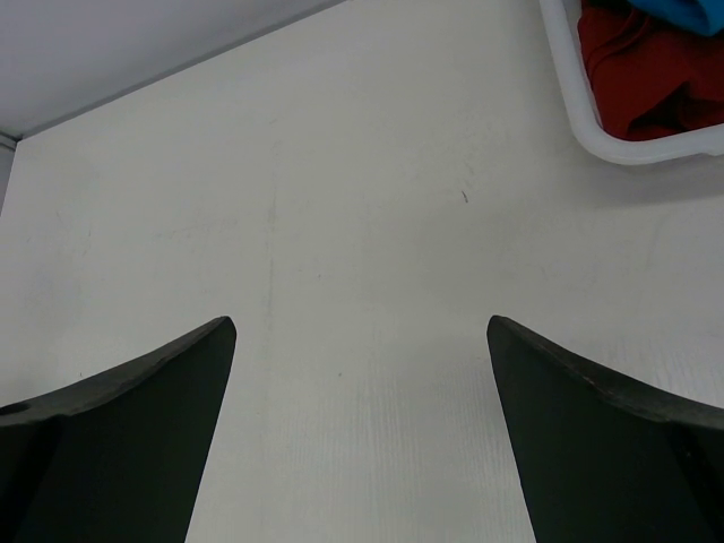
the red t-shirt at (651, 79) left or right of hand:
right
